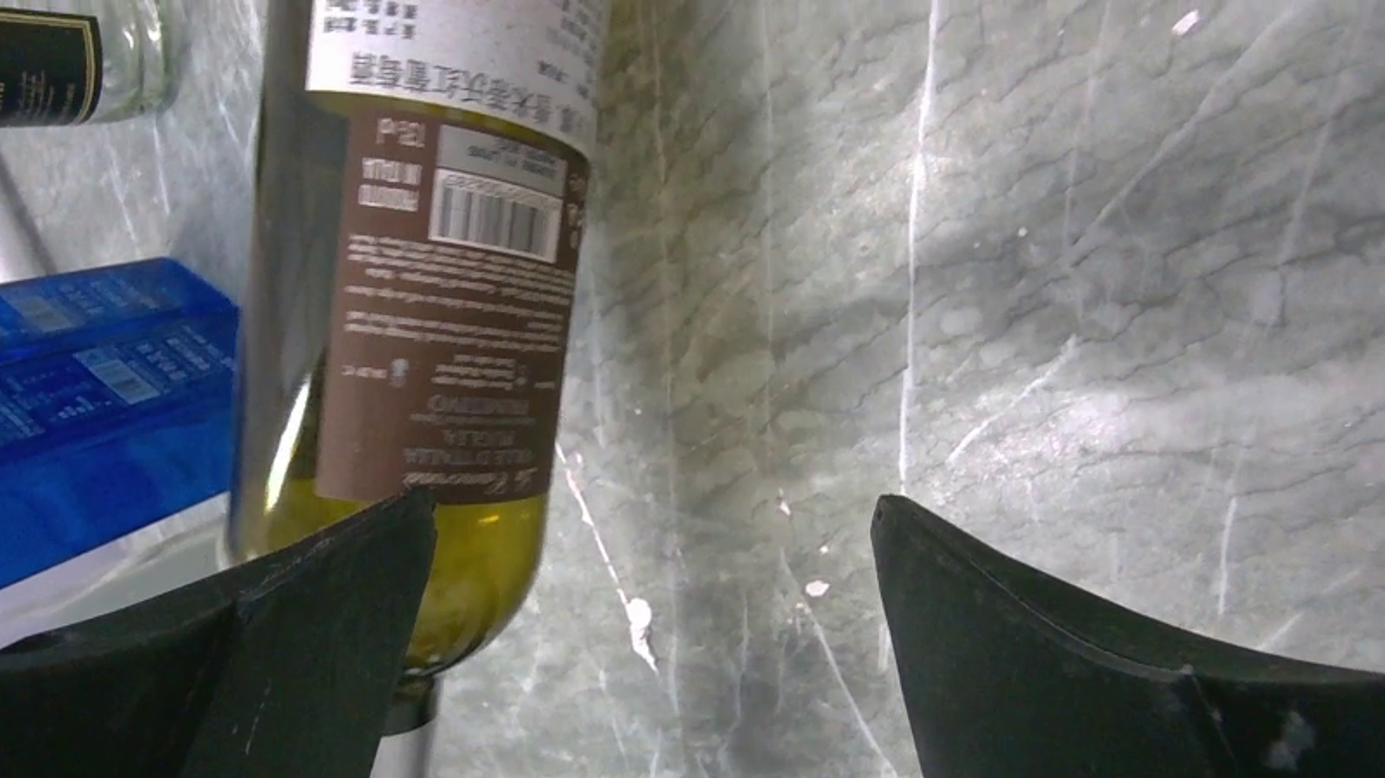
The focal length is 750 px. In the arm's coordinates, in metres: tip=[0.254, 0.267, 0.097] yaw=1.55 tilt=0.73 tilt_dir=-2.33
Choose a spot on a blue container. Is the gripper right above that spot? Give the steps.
Blue container: at (80, 411)
Where the gripper would land: (826, 381)
Offset right in the picture ≈ -0.250 m
Offset up in the picture ≈ -0.031 m
Picture right, in the arm's axes = (cos(yaw), sin(yaw)) = (cos(1.55), sin(1.55)) = (0.021, 1.000)
Picture up, in the arm's axes = (-sin(yaw), cos(yaw)) = (-1.000, 0.021)
Move = offset right · picture right + offset up · picture up = -0.250 · (0.021, 1.000) + (-0.031) · (-1.000, 0.021) = (0.026, -0.251) m
Target = tip + move = (0.254, 0.267) + (0.026, -0.251) = (0.280, 0.016) m
Length of the move = √(0.026² + (-0.251)²) = 0.252 m
Lined up (within 0.02 m)? 0.252 ≥ 0.02, so no
